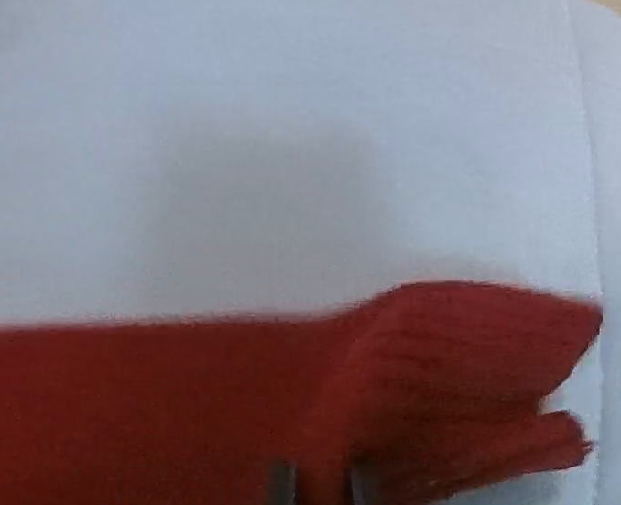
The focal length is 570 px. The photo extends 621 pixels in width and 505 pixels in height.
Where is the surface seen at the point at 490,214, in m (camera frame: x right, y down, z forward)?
(0.070, -0.016, 0.215)

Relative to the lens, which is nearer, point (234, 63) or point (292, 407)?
point (292, 407)

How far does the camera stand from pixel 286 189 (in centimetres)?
21.9

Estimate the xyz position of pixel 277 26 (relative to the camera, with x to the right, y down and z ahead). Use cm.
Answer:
(-2.1, -14.5, 34.2)

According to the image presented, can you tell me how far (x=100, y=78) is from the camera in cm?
28.7

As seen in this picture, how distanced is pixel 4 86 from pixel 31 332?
20.5cm

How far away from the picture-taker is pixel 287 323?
165mm

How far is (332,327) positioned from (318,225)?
2.01 inches

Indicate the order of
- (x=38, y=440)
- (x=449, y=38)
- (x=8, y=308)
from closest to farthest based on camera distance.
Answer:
(x=38, y=440)
(x=8, y=308)
(x=449, y=38)

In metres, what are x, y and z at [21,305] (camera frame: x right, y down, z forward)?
(-0.097, 0.015, 0.172)

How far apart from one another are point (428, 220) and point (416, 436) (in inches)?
3.80

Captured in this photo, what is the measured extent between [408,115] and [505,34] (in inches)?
6.30

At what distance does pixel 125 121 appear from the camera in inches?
10.01

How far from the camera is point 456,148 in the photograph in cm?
24.8

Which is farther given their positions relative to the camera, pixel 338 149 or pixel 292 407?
pixel 338 149

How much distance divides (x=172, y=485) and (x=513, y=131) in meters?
0.226

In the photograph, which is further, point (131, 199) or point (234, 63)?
point (234, 63)

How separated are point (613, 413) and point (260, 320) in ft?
0.369

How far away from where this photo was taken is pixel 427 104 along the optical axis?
0.907 ft

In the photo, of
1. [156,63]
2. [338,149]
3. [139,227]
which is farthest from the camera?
[156,63]

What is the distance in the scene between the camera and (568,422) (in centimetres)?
13.7

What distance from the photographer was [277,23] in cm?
34.6

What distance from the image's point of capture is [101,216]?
0.672 feet
